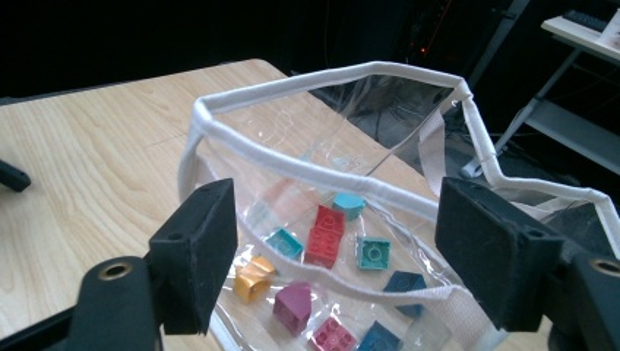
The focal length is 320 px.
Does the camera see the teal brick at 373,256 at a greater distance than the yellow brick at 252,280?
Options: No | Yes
Yes
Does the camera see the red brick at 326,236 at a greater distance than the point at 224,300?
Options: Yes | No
Yes
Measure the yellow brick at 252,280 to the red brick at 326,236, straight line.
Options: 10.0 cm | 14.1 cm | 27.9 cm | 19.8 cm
10.0 cm
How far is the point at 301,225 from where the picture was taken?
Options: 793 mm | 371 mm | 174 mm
371 mm
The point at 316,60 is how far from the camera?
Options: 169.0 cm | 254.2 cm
169.0 cm
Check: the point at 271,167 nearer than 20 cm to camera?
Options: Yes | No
Yes
